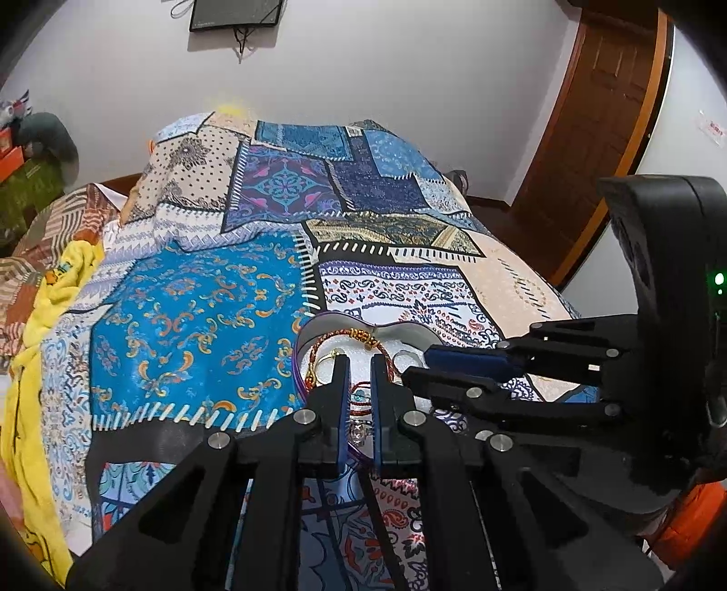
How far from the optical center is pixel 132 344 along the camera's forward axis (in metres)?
0.16

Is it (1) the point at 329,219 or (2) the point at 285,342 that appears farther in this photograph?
(1) the point at 329,219

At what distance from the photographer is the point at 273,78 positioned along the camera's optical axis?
974mm

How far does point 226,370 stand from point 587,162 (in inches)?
81.81

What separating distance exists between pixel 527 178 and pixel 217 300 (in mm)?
2277

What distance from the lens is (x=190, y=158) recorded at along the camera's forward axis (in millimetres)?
404

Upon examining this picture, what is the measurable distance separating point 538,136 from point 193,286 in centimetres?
232.3

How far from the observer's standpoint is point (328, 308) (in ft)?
0.75

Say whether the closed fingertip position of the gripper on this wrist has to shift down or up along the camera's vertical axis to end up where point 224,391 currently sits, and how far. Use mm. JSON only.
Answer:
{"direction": "down", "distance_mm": 31}

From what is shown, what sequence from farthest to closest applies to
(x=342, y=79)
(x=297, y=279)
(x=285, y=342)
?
(x=342, y=79) > (x=297, y=279) > (x=285, y=342)

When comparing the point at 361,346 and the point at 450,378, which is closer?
the point at 450,378

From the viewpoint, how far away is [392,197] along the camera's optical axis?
1.886 feet

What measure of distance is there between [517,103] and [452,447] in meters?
2.16

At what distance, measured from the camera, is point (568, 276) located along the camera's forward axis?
105.3cm

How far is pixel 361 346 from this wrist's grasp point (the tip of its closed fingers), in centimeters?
5.5

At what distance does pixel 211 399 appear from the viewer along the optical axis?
0.494 feet

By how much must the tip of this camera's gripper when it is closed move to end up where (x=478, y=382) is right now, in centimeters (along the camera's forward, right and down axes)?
(-1.7, 5.1, 0.5)

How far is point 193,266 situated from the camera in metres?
0.26

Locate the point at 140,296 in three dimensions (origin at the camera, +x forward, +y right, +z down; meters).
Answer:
(0.190, -0.199, 0.003)

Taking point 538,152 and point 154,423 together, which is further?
point 538,152

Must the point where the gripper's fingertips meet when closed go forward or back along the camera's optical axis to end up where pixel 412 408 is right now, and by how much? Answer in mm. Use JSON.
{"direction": "back", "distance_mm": 43}

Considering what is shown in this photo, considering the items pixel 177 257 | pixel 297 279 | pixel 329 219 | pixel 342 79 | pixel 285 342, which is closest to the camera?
pixel 285 342

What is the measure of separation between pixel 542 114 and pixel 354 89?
146.3cm

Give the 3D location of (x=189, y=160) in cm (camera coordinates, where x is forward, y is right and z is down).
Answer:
(40.1, -32.5, -24.6)

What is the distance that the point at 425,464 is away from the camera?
0.06 m

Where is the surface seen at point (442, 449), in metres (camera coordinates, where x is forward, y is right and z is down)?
(0.066, 0.022, 0.043)

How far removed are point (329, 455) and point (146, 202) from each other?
0.54 m
